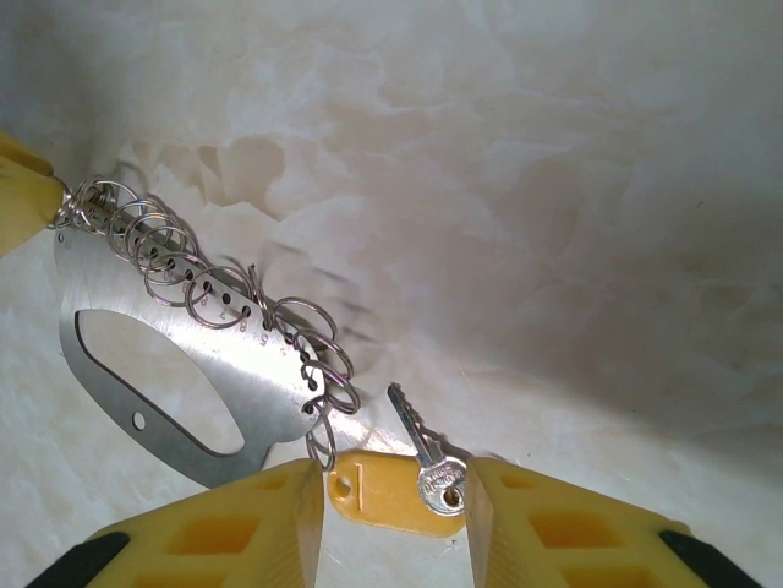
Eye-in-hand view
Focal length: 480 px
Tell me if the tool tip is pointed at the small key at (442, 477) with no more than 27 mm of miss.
no

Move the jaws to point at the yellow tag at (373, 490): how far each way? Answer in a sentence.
You'd go 6 mm to the left and 51 mm down.

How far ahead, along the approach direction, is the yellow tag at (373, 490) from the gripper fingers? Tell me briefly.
44 mm more.

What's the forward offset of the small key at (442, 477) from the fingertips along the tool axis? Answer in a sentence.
It's 39 mm.

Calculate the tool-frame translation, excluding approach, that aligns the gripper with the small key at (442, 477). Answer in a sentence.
Aligning the claw with the small key at (442, 477) in the gripper's frame takes 15 mm to the right and 39 mm down.

